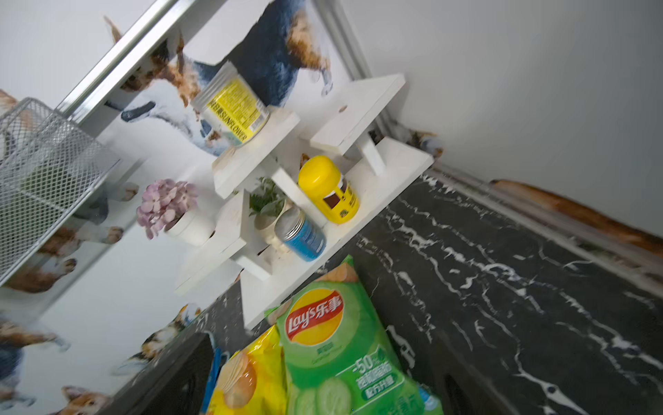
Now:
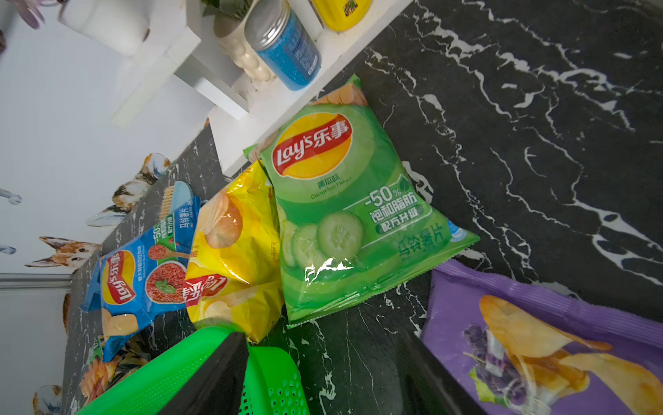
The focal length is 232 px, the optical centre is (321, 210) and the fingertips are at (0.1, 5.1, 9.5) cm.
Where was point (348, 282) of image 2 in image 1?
out of view
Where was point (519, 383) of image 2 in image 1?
out of view
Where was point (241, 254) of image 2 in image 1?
[252, 414]
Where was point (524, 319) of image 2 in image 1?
out of view
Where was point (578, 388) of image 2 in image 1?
out of view
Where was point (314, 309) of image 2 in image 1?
out of view
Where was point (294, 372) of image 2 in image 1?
out of view
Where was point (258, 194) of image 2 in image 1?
[272, 354]
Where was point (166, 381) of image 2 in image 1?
out of view
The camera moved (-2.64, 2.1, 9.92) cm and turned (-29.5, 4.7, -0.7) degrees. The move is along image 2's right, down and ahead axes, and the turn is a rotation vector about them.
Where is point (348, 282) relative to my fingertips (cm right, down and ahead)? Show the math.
Same point in image 1: out of view, so can't triangulate
Estimated depth ≈ 19.0 cm
Right of the camera ≈ 2.2 cm
Down from the camera ≈ 5.5 cm
From the fingertips = (right, down, depth) - fingertips = (2.2, 5.5, 19.0) - (0.1, 5.1, 9.5) = (2.1, 0.4, 9.5) cm
Between the fingers? no
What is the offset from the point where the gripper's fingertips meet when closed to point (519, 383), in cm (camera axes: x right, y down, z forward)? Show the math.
Same point in image 1: out of view, so can't triangulate
Estimated depth ≈ 15.0 cm
Right of the camera ≈ 12.9 cm
Down from the camera ≈ 10.5 cm
From the fingertips = (right, down, depth) - fingertips = (12.9, 10.5, 15.0) - (0.1, 5.1, 9.5) = (12.8, 5.4, 5.5) cm
Between the fingers? no
